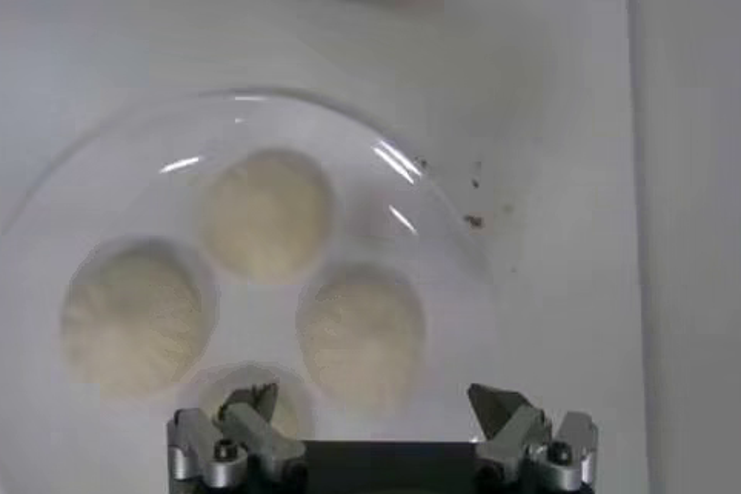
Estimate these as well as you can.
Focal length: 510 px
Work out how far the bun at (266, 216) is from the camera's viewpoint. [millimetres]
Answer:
333 mm.
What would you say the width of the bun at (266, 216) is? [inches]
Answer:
3.4 in.
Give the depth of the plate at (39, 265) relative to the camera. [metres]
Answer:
0.289 m.
